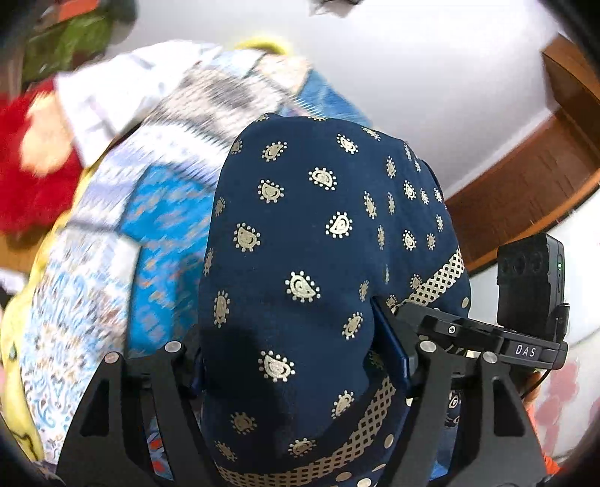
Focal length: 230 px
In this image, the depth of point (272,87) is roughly 45.2cm.
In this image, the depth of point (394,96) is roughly 121.0cm.
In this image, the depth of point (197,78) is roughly 34.8cm.
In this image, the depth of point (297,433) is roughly 5.6cm.
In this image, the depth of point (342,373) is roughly 6.8cm.
